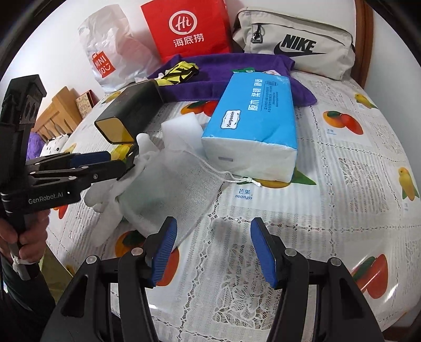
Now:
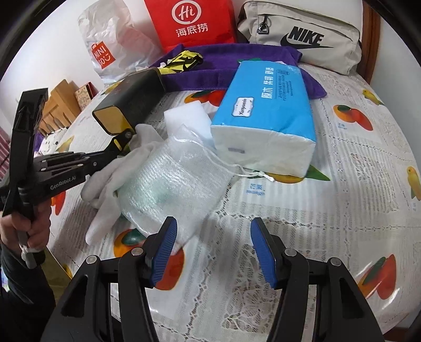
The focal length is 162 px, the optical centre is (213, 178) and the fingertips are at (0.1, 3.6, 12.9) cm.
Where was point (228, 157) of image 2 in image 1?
[219, 165]
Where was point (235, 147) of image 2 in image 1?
[224, 156]
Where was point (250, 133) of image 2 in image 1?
[236, 144]
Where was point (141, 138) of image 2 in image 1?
[140, 148]
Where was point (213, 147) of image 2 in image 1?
[205, 156]
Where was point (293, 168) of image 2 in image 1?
[279, 174]
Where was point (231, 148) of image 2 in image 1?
[221, 157]
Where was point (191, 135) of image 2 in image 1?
[185, 145]
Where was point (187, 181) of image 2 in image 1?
[182, 187]
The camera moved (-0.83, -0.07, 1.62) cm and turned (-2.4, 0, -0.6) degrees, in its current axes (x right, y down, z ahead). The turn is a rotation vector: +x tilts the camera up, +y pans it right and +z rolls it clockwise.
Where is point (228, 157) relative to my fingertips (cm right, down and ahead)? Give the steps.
In image 1: (219, 165)
Lens distortion: small
With the camera's turn undone = (219, 165) rotated by (2.4, 0, 0.6) degrees = (219, 158)
Disparity in x = 219 - 228 = -9 px, too small to triangulate
Depth: about 15.5 cm
Right of the camera = (x - centre x) * depth / focal length = (228 - 213) * 15.5 / 162 = 1.4 cm
Down from the camera = (y - centre y) * depth / focal length = (157 - 178) * 15.5 / 162 = -2.0 cm
From the fingertips = (right, down, depth) - fingertips = (1.4, -2.0, 15.5) - (0.1, 3.6, 12.9) = (1.3, -5.6, 2.6) cm
If I closed now, would that point be between the fingertips? no
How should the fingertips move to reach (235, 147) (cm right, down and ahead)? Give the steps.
In image 1: (224, 156)
Lens distortion: small
With the camera's turn undone = (224, 156) rotated by (2.4, 0, 0.6) degrees = (224, 149)
Disparity in x = 224 - 235 = -11 px
Pixels from centre = 224 - 213 = 11 px
Depth = (focal length * move right - pixels from centre * move ahead) / disparity = (162 * (-0.83) - 11 * 1.62) / (-11) = (-134.46 - 17.82) / (-11) = -152.28 / (-11) = 13.8 cm
Right of the camera = (x - centre x) * depth / focal length = (235 - 213) * 13.8 / 162 = 1.9 cm
Down from the camera = (y - centre y) * depth / focal length = (147 - 178) * 13.8 / 162 = -2.6 cm
From the fingertips = (right, down, depth) - fingertips = (1.9, -2.6, 13.8) - (0.1, 3.6, 12.9) = (1.8, -6.2, 0.9) cm
If I closed now, would that point be between the fingertips? no
